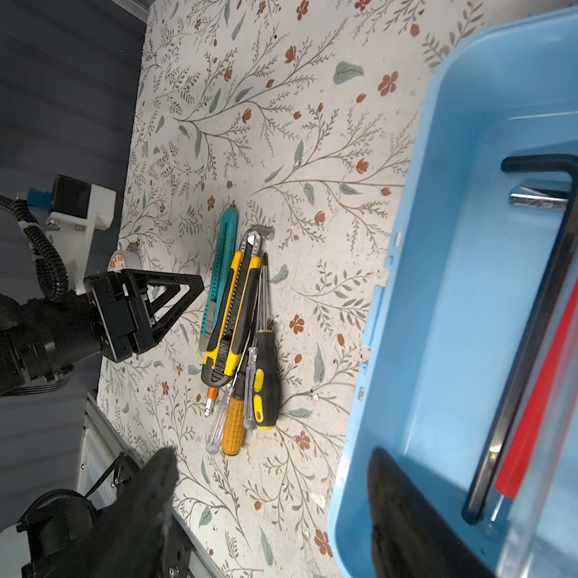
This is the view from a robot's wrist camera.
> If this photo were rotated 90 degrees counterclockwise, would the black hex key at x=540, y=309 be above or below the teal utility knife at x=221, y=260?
above
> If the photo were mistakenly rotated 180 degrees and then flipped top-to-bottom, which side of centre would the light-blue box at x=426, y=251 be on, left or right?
left
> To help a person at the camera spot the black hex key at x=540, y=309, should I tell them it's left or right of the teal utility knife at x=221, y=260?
right
